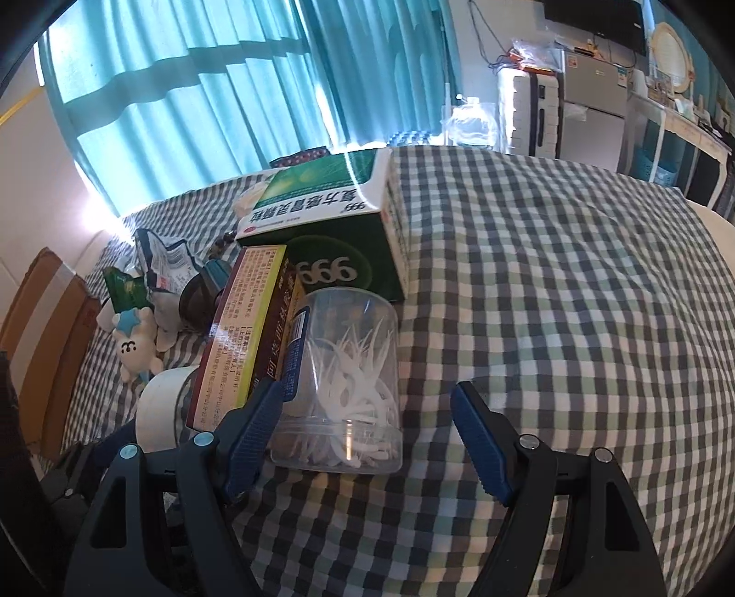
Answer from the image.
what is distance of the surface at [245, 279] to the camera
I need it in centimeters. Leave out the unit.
14
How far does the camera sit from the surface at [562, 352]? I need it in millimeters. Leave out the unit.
130
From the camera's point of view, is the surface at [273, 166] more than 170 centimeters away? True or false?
false
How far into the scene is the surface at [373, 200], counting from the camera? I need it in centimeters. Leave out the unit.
13
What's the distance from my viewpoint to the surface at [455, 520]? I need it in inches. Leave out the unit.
4
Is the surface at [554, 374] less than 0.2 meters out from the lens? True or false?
true
